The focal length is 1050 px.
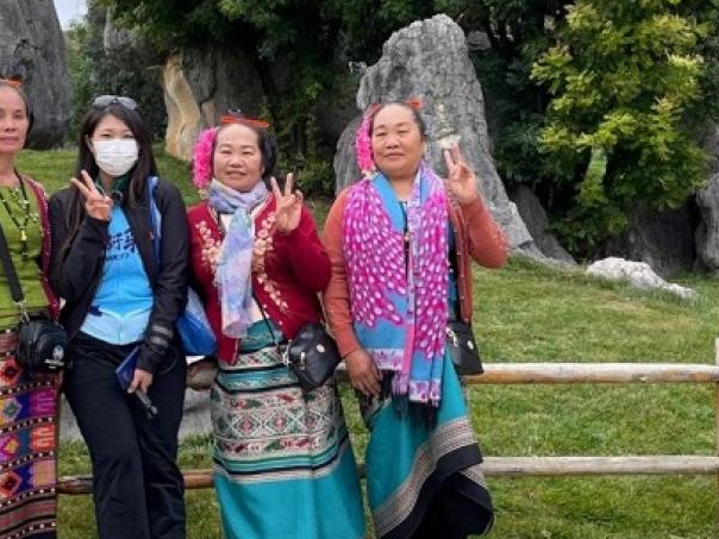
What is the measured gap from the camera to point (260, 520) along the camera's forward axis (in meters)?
3.31

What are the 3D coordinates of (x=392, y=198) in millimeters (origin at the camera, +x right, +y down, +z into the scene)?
(105, -232, 3418)

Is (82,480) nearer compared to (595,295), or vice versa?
(82,480)

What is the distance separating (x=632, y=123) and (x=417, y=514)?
7.82 metres

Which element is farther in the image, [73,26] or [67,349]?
[73,26]

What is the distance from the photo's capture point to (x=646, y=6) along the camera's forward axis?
1038cm

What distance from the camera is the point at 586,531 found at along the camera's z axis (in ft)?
13.8

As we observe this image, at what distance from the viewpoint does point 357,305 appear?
3.42 metres

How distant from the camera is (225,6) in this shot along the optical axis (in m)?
12.2

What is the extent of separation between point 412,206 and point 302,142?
10.5 m

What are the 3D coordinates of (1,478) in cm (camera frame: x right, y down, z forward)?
(-106, 62, 309)

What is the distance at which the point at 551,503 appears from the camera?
4.47m

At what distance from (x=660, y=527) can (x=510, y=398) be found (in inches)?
67.5

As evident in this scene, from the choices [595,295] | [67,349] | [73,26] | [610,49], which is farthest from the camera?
[73,26]

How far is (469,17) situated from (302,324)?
29.5 feet

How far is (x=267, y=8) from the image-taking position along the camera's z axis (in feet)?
39.5

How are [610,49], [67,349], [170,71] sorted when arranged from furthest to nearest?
[170,71], [610,49], [67,349]

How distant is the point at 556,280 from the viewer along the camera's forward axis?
9262 millimetres

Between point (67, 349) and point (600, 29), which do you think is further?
point (600, 29)

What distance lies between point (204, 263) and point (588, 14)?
8103mm

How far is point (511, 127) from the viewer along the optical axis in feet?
37.8

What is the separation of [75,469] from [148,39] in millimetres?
12870

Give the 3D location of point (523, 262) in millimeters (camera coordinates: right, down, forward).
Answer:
(1473, -72, 9675)
